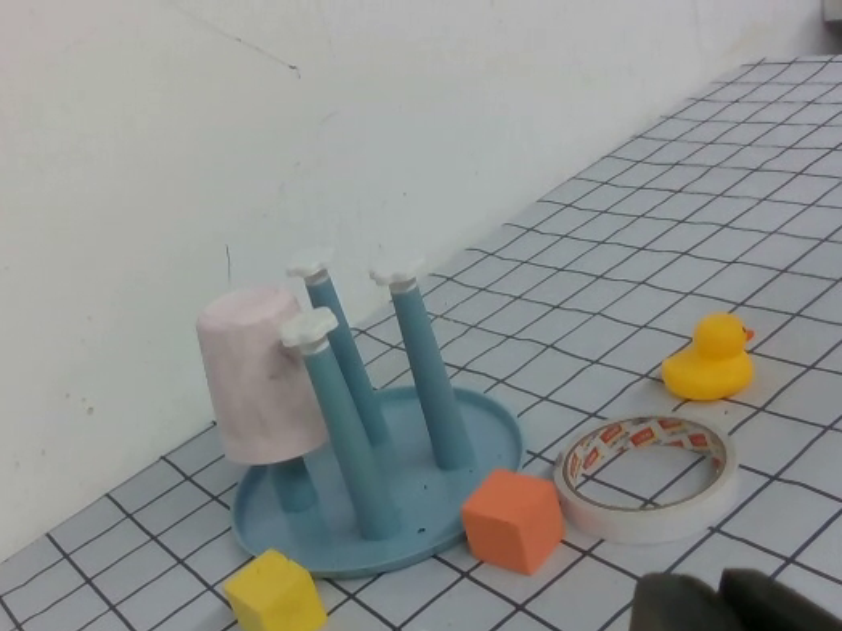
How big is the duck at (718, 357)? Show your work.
Actual span ≈ 5.4 cm
Edge pixels: (682, 397), (747, 328)
Span in pixels = √((747 - 682)² + (397 - 328)²) = 95 px
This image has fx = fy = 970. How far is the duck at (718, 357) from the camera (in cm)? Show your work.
Distance = focal length · actual span / span in pixels = 970 · 5.4 / 95 = 55.1 cm
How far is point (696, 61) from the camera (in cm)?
105.9
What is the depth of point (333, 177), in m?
0.795
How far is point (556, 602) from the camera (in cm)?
48.0
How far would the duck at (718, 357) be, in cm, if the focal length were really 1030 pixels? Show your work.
Distance = focal length · actual span / span in pixels = 1030 · 5.4 / 95 = 58.5 cm
